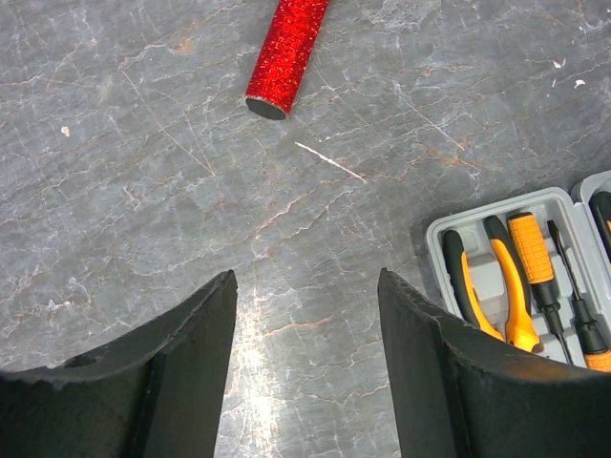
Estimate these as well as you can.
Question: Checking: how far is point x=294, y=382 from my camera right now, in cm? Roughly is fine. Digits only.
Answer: 33

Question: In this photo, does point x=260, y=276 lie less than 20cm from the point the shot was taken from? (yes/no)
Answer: No.

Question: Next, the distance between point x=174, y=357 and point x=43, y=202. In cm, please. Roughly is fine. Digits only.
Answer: 34

